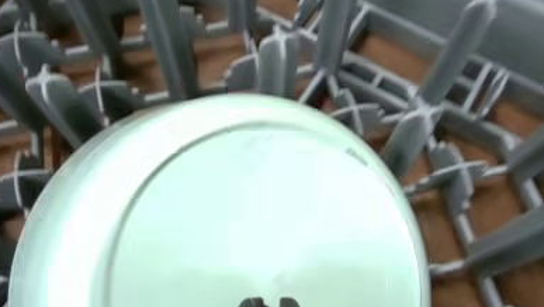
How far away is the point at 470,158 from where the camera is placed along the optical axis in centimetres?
23.3

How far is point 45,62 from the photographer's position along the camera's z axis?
24.2 cm

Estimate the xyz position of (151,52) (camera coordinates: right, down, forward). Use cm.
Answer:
(-6.8, -5.7, 25.8)

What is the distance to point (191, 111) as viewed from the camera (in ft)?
0.413

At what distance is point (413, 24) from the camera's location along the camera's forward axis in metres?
0.251

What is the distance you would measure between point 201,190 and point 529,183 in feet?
0.568

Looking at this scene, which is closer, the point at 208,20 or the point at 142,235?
the point at 142,235

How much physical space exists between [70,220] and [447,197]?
0.552ft

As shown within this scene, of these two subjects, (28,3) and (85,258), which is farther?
(28,3)

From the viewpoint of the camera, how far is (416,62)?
10.12 inches

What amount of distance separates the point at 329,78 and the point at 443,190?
81mm

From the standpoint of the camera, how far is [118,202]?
11.4 cm

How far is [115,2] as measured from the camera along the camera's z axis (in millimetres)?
266

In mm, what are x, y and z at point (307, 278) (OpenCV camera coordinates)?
(9, 31, 113)

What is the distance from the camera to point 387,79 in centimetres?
24.3

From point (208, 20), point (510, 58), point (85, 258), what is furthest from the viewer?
point (208, 20)

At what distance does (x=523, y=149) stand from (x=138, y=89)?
19.5cm
